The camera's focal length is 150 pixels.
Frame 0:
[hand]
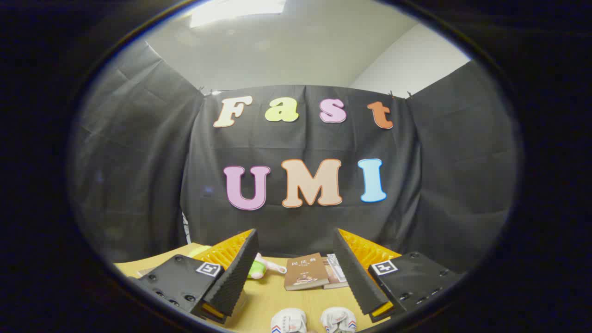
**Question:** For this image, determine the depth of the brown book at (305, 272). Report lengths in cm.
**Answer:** Approximately 49.7cm

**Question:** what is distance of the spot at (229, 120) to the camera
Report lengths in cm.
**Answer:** Approximately 106.1cm

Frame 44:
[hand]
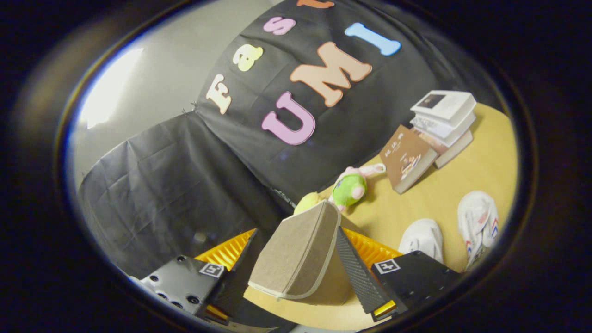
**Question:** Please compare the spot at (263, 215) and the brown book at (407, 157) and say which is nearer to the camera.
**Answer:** The brown book at (407, 157)

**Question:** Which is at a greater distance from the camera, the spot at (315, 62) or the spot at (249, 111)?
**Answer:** The spot at (249, 111)

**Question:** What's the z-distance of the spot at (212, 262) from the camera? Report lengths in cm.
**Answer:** Approximately 7.4cm

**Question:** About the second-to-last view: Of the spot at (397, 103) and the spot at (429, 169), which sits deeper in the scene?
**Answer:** The spot at (397, 103)

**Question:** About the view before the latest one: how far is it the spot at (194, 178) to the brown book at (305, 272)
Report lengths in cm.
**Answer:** Approximately 97.0cm

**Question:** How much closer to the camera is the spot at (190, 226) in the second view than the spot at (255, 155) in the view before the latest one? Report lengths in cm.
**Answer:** 36.2cm

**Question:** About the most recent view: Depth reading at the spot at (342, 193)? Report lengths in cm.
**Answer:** Approximately 51.5cm

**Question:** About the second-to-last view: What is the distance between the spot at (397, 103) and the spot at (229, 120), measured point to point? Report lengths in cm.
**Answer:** Approximately 147.0cm

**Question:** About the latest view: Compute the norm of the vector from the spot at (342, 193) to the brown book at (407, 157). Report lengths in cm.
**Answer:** Approximately 26.4cm

